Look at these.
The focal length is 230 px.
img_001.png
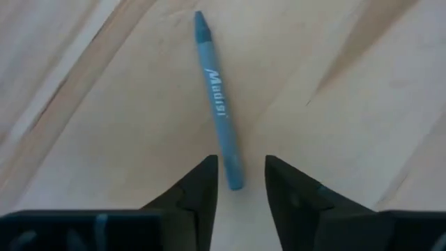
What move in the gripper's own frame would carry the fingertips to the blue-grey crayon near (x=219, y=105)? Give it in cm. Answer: left by 1.3; up by 2.8; forward by 1.2
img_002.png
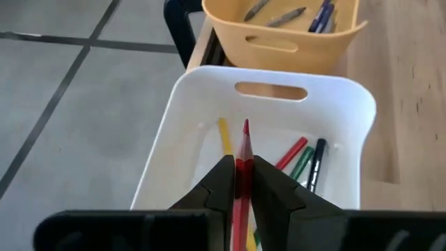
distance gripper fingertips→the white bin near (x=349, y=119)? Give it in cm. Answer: 9.7
